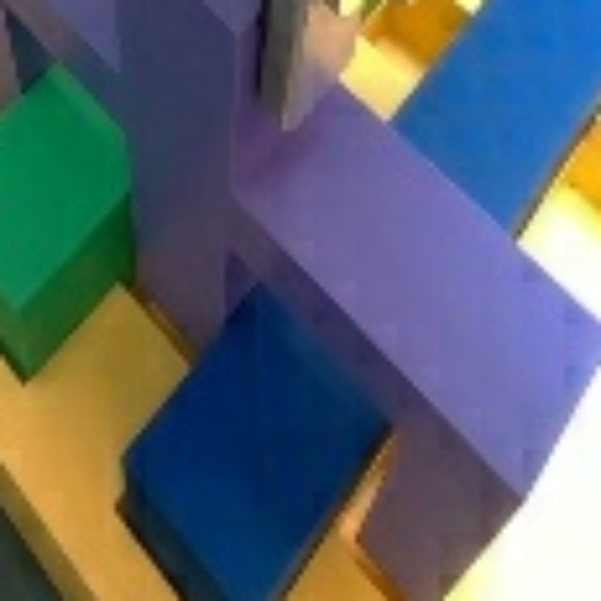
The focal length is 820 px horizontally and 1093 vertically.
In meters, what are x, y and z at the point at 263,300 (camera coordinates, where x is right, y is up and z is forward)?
(-0.009, 0.000, 0.190)

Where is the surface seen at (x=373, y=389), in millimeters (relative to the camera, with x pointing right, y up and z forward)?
(13, -12, 155)

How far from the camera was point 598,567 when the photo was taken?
0.21 meters

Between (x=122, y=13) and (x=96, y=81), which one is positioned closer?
(x=122, y=13)

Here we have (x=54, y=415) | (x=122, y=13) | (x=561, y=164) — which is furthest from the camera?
(x=561, y=164)

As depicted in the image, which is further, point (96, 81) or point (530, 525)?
point (530, 525)

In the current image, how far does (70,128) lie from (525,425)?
0.12 metres

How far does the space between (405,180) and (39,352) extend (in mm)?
98

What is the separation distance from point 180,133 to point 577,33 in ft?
0.45

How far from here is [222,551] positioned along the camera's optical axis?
0.549 feet

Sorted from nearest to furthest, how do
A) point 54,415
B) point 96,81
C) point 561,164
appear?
point 96,81
point 54,415
point 561,164

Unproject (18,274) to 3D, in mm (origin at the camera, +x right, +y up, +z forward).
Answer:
(-65, 4, 184)

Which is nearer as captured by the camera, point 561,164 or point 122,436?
point 122,436

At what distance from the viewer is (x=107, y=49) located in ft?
0.54

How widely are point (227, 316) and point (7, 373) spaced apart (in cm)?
6.1

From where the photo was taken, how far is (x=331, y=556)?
20.2 cm

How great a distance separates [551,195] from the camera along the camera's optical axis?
0.28 meters

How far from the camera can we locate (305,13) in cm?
12.1

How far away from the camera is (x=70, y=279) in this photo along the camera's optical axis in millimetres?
195

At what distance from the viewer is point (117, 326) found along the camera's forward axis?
0.703 ft

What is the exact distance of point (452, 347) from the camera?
14.7cm

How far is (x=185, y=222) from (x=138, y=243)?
0.098ft

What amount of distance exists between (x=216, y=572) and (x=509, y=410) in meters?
0.06
